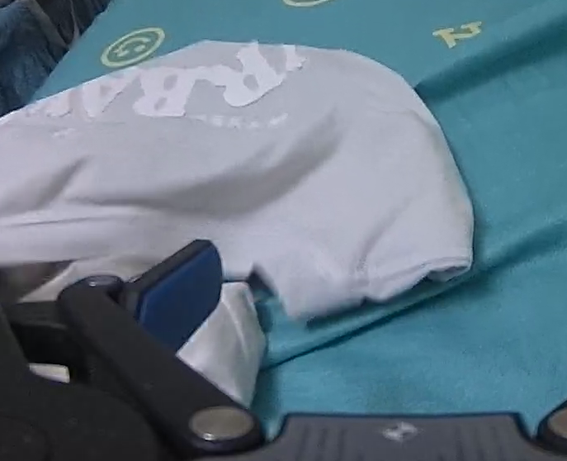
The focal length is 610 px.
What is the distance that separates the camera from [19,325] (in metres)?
0.092

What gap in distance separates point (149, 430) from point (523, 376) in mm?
185

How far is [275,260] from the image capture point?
267 mm

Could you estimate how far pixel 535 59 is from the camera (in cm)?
38.3

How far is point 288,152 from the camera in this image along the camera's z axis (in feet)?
1.000

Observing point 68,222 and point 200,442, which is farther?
point 68,222

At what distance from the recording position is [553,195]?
288 millimetres

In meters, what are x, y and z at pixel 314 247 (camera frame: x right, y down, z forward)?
(0.013, 0.007, 0.263)

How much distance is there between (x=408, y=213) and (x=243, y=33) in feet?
1.114

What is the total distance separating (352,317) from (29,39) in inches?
34.79

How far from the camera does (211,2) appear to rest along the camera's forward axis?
642mm

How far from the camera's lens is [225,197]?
28.7cm

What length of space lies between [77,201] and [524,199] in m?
0.212

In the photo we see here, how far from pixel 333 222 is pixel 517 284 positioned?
0.278 ft

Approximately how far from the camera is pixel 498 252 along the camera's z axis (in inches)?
10.08

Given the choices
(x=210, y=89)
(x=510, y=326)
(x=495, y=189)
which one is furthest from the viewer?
(x=210, y=89)

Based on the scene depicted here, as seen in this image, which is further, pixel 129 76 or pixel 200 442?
pixel 129 76

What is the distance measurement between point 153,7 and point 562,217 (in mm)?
581

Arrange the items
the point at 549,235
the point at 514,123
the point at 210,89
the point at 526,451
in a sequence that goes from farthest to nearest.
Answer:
the point at 210,89, the point at 514,123, the point at 549,235, the point at 526,451

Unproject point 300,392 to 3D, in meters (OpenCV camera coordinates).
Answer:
(0.005, 0.064, 0.239)

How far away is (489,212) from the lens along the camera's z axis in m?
0.285

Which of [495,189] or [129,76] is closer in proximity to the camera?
[495,189]

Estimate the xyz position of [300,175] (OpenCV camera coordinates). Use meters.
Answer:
(0.009, -0.027, 0.307)
